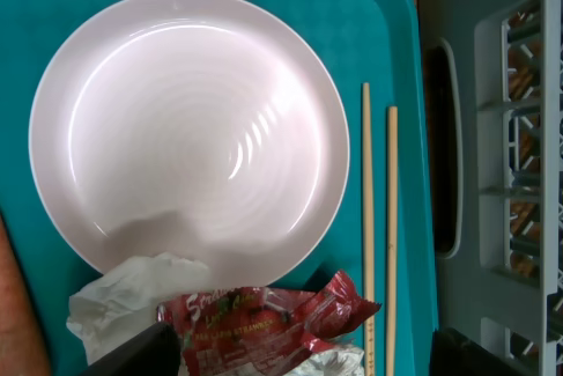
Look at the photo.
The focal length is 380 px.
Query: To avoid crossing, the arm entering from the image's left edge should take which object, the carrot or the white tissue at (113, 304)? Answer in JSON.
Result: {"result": "the carrot"}
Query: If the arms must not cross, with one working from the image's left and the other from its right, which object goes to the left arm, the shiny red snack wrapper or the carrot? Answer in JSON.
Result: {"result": "the carrot"}
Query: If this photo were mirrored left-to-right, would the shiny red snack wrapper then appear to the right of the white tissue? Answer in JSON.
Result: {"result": "no"}
